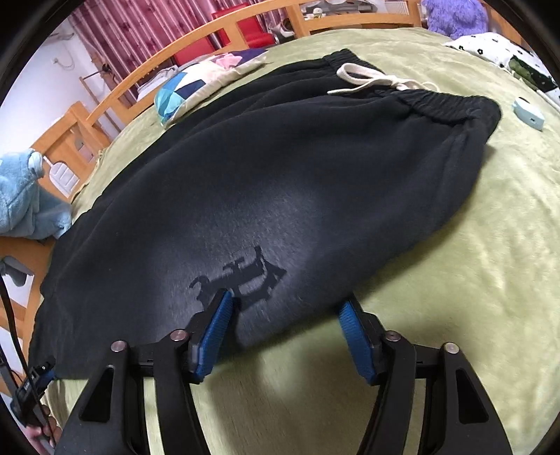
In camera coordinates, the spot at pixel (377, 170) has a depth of 5.4 in.
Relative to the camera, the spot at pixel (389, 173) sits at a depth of 5.2 in.
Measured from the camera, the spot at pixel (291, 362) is 4.0 in away.
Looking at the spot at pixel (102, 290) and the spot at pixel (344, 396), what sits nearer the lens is the spot at pixel (344, 396).
